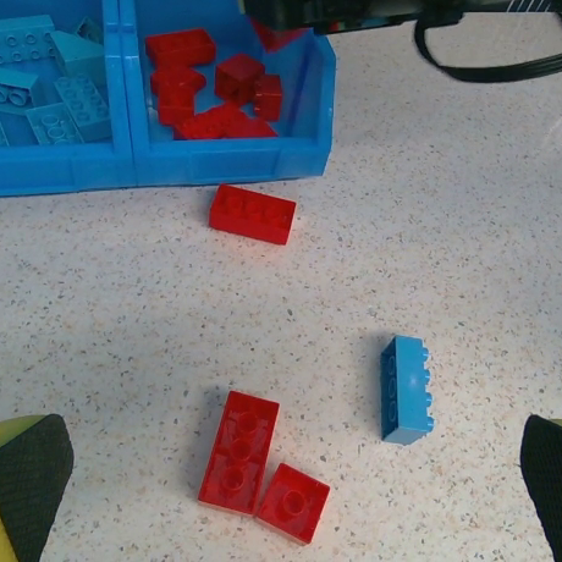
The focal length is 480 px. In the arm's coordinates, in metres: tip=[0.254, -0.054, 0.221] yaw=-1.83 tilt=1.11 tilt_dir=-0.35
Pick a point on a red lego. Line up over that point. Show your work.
Red lego: pixel (231, 488)
Going straight down, the gripper lands at: (228, 548)
Gap right in the picture: about -0.002 m
Gap up in the picture: about 0.027 m
Picture right, in the arm's axes = (cos(yaw), sin(yaw)) = (cos(-1.83), sin(-1.83)) = (-0.256, -0.967)
Picture up, in the arm's axes = (-sin(yaw), cos(yaw)) = (0.967, -0.256)
Move = gap right * picture right + gap up * picture up = -0.002 * (-0.256, -0.967) + 0.027 * (0.967, -0.256) = (0.027, -0.005) m
Target = tip + move = (0.254, -0.054) + (0.027, -0.005) = (0.281, -0.059) m
Length of the move = sqrt(0.027^2 + (-0.005)^2) = 0.027 m
Lined up to begin with (within 0.02 m)? 0.027 >= 0.02, so no
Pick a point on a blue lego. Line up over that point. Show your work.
Blue lego: pixel (407, 422)
Going straight down, the gripper lands at: (228, 548)
Gap right in the picture: about 0.101 m
Gap up in the picture: about 0.067 m
Picture right, in the arm's axes = (cos(yaw), sin(yaw)) = (cos(-1.83), sin(-1.83)) = (-0.256, -0.967)
Picture up, in the arm's axes = (-sin(yaw), cos(yaw)) = (0.967, -0.256)
Move = gap right * picture right + gap up * picture up = 0.101 * (-0.256, -0.967) + 0.067 * (0.967, -0.256) = (0.039, -0.115) m
Target = tip + move = (0.254, -0.054) + (0.039, -0.115) = (0.293, -0.169) m
Length of the move = sqrt(0.039^2 + (-0.115)^2) = 0.121 m
Lined up to begin with (within 0.02 m)? 0.121 >= 0.02, so no
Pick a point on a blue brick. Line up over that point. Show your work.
Blue brick: pixel (78, 94)
Going straight down, the gripper lands at: (228, 548)
Gap right in the picture: about -0.162 m
Gap up in the picture: about 0.334 m
Picture right, in the arm's axes = (cos(yaw), sin(yaw)) = (cos(-1.83), sin(-1.83)) = (-0.256, -0.967)
Picture up, in the arm's axes = (-sin(yaw), cos(yaw)) = (0.967, -0.256)
Move = gap right * picture right + gap up * picture up = -0.162 * (-0.256, -0.967) + 0.334 * (0.967, -0.256) = (0.364, 0.071) m
Target = tip + move = (0.254, -0.054) + (0.364, 0.071) = (0.618, 0.017) m
Length of the move = sqrt(0.364^2 + 0.071^2) = 0.371 m
Lined up to begin with (within 0.02 m)? 0.371 >= 0.02, so no
